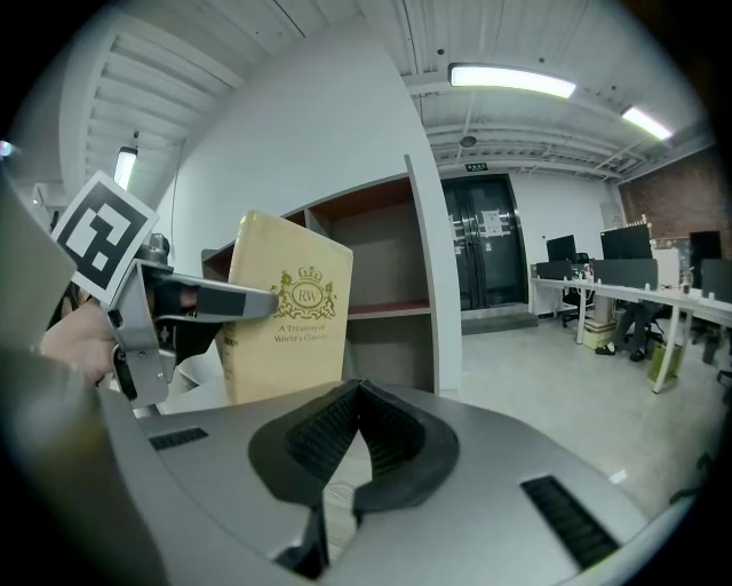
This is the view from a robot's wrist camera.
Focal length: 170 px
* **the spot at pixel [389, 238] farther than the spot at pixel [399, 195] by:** 0.08 metres
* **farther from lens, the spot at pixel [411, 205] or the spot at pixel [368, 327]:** the spot at pixel [368, 327]
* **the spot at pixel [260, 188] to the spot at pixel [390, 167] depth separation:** 0.14 metres
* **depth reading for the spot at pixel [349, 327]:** 0.51 metres
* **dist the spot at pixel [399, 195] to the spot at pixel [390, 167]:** 0.14 metres
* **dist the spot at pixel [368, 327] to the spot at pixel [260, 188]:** 0.68 metres
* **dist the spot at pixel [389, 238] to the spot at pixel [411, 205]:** 0.10 metres
